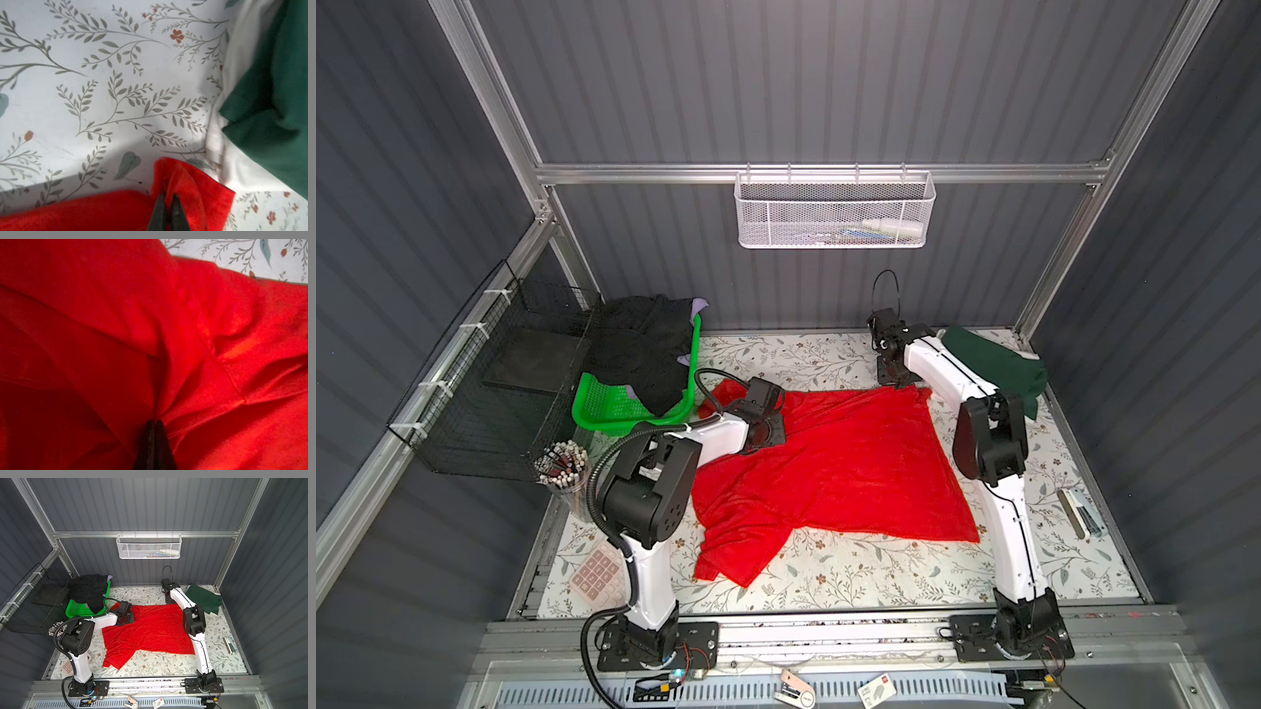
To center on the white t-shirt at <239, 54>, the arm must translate right.
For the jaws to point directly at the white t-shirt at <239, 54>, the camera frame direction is up.
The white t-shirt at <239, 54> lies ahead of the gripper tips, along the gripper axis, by 0.096 m.
